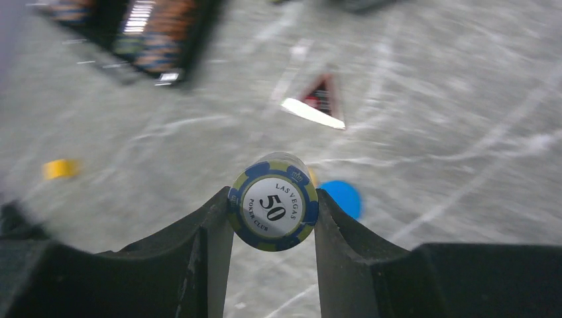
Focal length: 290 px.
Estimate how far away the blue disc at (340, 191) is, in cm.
27.6
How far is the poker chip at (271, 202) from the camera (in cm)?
12.6
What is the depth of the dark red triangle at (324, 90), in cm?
29.0
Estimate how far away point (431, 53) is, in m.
0.265
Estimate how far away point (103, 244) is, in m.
0.414
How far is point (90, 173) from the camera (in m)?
0.427
